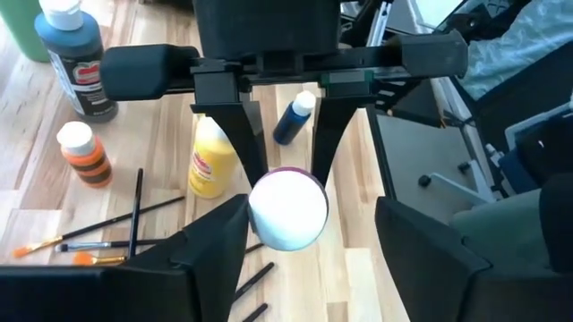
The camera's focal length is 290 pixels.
The point at 525,50 is how far from the camera? Answer in m. Roughly is fine.
Answer:
The point at 525,50 is at a depth of 1.74 meters.
What's the range from the camera to the point at 101,158? Answer in m. Roughly is fine.
Answer:
From the look of it, the point at 101,158 is 0.30 meters from the camera.
Could you work out the distance between the point at 176,97 and the point at 104,74? Answer in m. Roughly is fine.
Answer:
Straight-line distance, the point at 176,97 to the point at 104,74: 0.31 meters.
Give an estimate of the distance between the point at 129,194 and the point at 110,213. Answer in m. Roughly is fine.
Answer:
As the crow flies, the point at 129,194 to the point at 110,213 is 0.03 meters.
Distance from camera to the point at 176,97: does it exceed 0.2 meters?
Answer:
Yes.
Report the point-to-point distance between the point at 101,158 and the point at 525,50. Answer in m. Roughly is fine.
Answer:
The distance from the point at 101,158 to the point at 525,50 is 2.28 meters.
